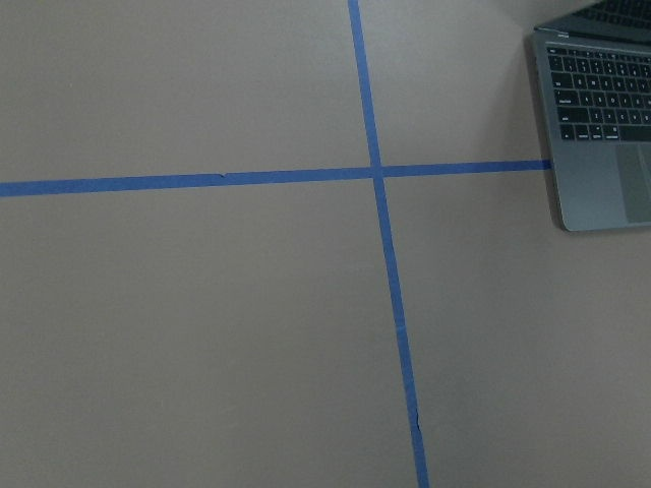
- lens-to-surface at column 499, row 75 distance: 47.0 cm
- the surface at column 570, row 87 depth value: 49.1 cm
- camera range to the surface at column 411, row 438: 39.1 cm
